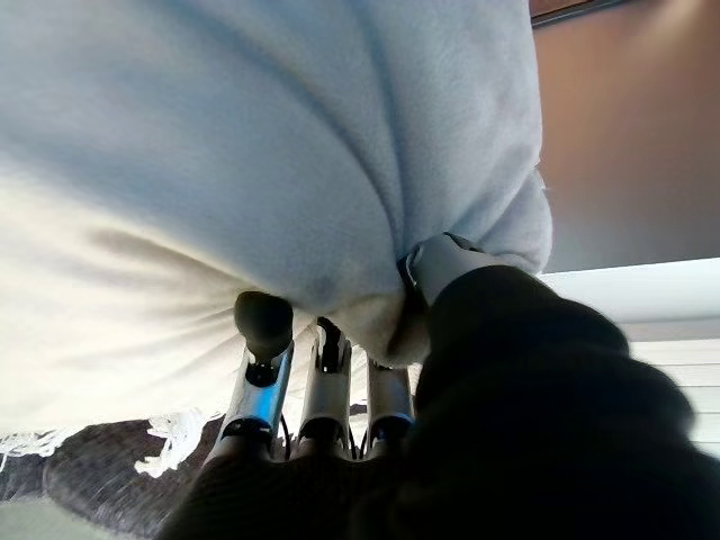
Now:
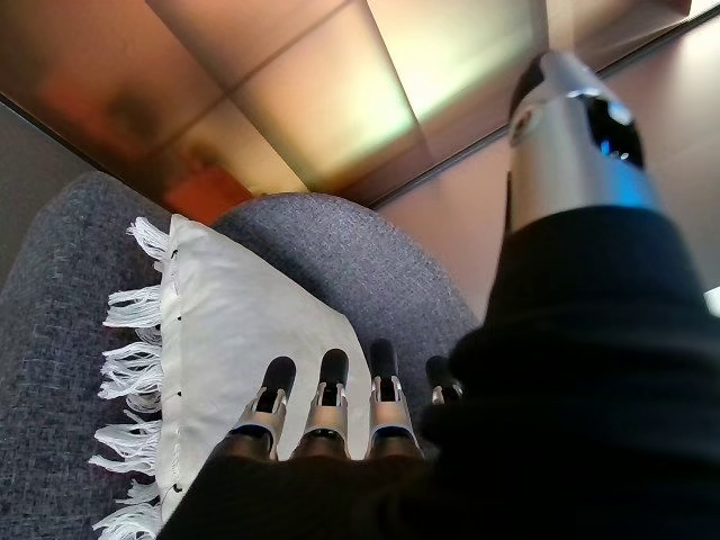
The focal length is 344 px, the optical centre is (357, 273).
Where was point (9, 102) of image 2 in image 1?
out of view
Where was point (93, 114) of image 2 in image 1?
out of view
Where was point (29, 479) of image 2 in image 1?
out of view
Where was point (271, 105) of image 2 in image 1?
out of view
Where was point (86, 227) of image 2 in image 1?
out of view
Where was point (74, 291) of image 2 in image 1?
out of view
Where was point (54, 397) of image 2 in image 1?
out of view
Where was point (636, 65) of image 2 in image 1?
out of view
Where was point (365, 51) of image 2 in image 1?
out of view
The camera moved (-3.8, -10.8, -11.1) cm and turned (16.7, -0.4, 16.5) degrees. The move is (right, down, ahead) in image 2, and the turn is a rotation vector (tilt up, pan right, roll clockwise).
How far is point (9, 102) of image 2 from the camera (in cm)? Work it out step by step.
In image 1: out of view, so can't triangulate
Depth ~ 83.5 cm
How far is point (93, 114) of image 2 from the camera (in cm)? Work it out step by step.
In image 1: out of view, so can't triangulate
Depth ~ 91.4 cm
